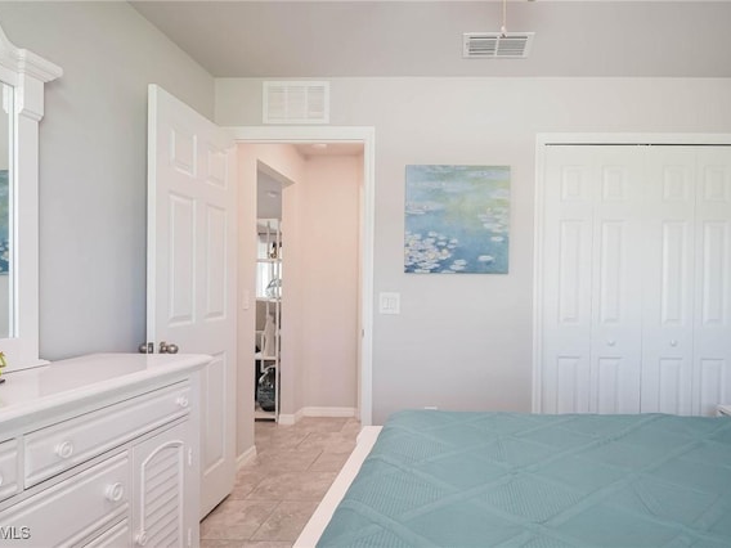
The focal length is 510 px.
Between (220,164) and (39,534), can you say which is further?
(220,164)

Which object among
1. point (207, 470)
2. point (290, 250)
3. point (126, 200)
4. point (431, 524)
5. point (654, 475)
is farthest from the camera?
point (290, 250)

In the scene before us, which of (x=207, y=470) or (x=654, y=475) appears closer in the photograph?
(x=654, y=475)

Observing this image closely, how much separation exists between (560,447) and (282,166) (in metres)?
3.26

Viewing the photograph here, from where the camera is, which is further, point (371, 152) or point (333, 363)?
point (333, 363)

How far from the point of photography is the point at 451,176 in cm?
315

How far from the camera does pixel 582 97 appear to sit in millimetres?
3143

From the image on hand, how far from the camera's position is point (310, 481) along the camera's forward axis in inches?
128

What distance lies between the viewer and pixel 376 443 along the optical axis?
1.66 metres

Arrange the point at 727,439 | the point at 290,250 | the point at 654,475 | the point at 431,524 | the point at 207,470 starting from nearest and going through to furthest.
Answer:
the point at 431,524, the point at 654,475, the point at 727,439, the point at 207,470, the point at 290,250

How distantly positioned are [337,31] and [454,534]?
2.32 metres

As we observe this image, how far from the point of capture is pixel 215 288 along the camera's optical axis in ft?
9.36

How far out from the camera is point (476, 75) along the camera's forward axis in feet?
10.2

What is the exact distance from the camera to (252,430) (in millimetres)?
3784

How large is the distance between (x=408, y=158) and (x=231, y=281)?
1336 mm

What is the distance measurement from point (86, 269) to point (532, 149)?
2.55m

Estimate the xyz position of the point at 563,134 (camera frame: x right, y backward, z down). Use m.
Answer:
(1.21, -3.14, -0.86)

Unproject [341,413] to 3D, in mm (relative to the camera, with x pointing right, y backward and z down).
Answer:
(-234, -4917, 1358)

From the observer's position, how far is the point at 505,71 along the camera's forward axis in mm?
3046

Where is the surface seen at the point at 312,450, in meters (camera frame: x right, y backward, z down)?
(-0.41, -3.88, 1.36)

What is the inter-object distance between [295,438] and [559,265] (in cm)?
252

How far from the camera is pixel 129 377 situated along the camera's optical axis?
5.14 ft

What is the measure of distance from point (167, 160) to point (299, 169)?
2404 millimetres
